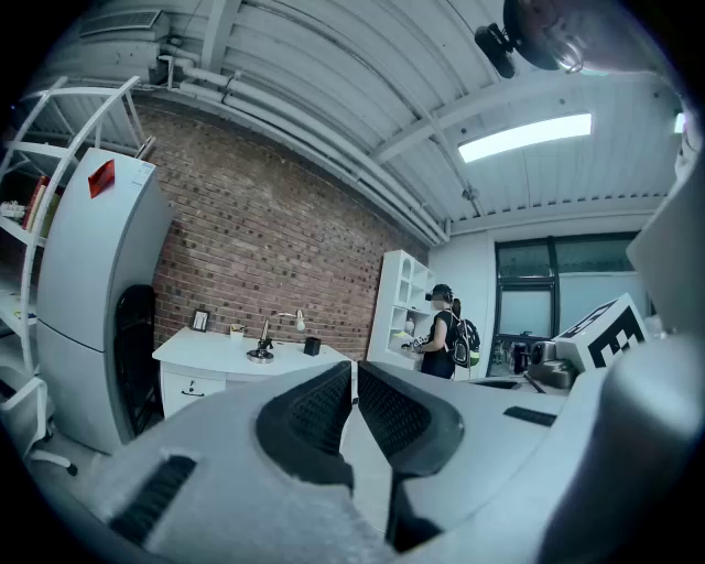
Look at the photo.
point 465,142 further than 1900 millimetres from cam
Nope.

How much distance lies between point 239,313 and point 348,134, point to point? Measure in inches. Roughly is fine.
Estimated: 82 inches.

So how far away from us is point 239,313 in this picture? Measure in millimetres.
About 1125 millimetres.

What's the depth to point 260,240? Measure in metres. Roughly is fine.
Its depth is about 1.24 metres.

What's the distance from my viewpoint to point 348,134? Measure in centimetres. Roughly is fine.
150 centimetres from the camera.

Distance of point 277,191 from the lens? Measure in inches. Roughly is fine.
Somewhere near 52 inches.

